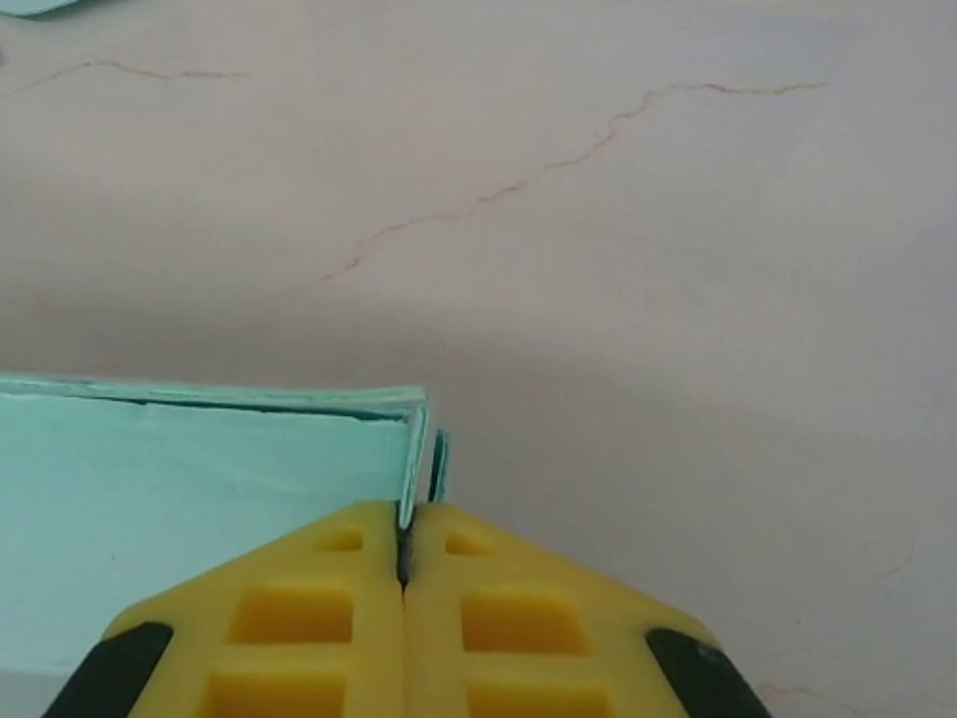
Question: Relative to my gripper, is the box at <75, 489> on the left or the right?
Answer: Left, as far as I can tell.

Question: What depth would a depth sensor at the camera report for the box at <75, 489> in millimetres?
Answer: It's roughly 181 millimeters from the lens.

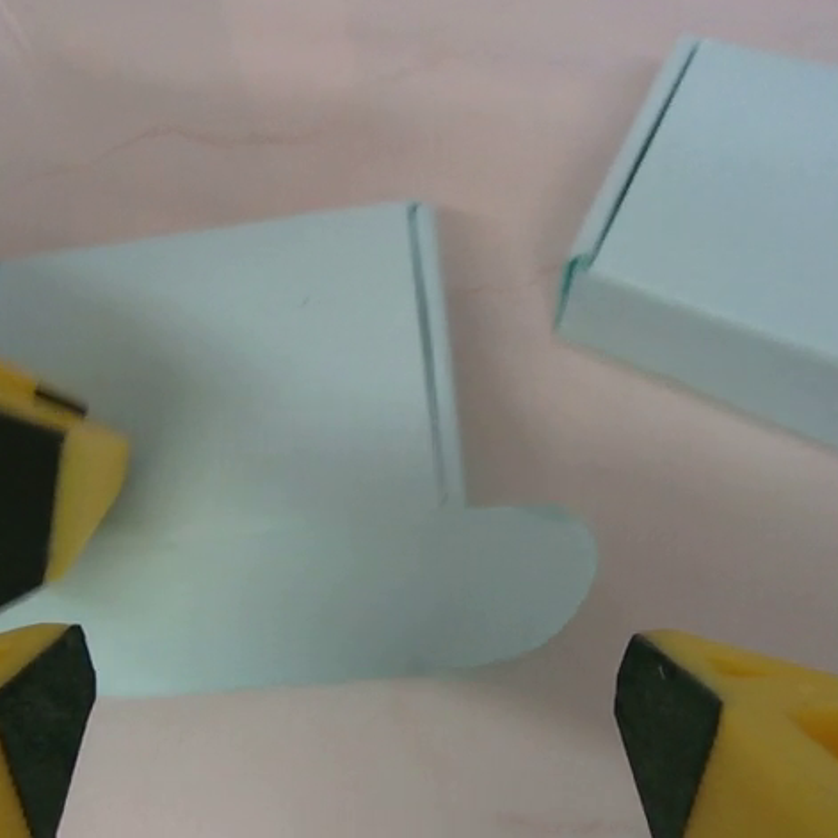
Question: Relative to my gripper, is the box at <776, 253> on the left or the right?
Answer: Right, as far as I can tell.

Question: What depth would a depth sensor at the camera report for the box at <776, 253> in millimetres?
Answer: It's roughly 196 millimeters from the lens.

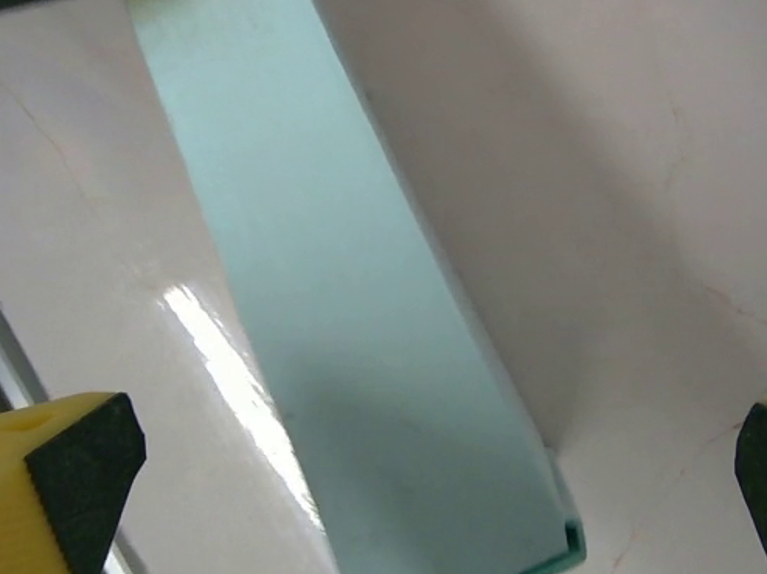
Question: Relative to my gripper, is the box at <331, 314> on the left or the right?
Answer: Left, as far as I can tell.

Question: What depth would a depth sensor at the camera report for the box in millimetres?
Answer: It's roughly 119 millimeters from the lens.

